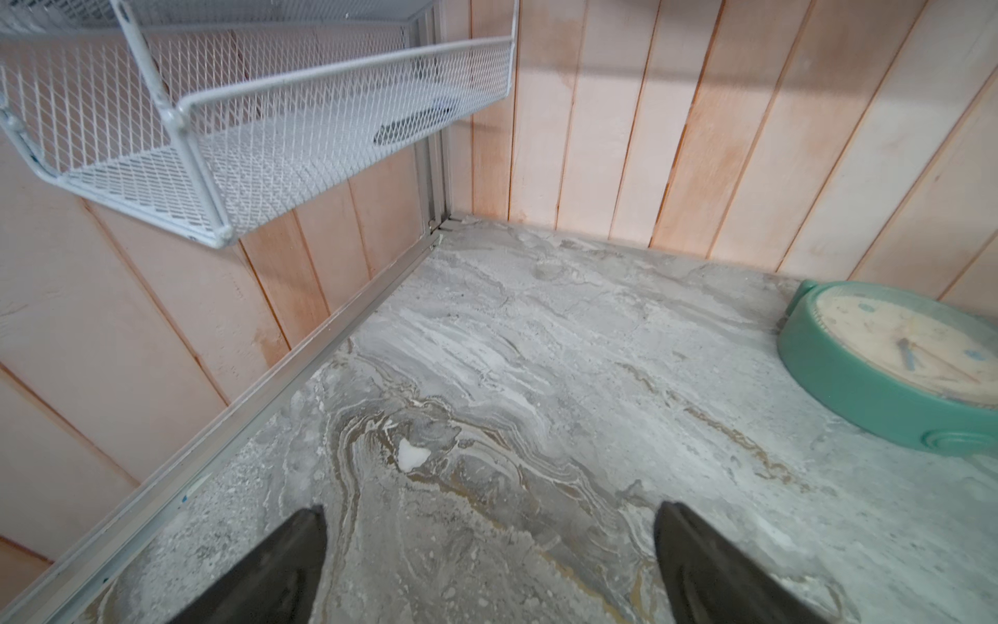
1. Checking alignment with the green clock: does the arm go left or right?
Right
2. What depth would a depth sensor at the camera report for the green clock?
Approximately 23.1 cm
